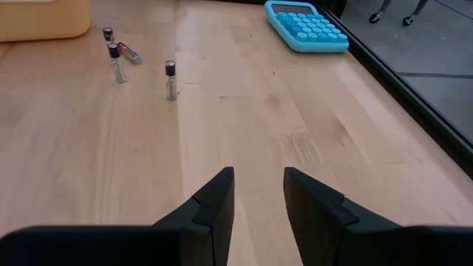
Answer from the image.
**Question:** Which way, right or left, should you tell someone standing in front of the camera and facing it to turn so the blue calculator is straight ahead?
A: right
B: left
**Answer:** B

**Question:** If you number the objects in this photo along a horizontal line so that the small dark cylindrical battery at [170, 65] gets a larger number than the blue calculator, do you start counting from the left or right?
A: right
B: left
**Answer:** A

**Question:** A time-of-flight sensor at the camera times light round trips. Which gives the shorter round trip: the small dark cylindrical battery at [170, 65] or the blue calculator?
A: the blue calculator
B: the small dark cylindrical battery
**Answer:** B

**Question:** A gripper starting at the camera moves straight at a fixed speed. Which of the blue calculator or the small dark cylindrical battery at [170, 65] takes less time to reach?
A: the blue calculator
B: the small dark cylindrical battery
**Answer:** B

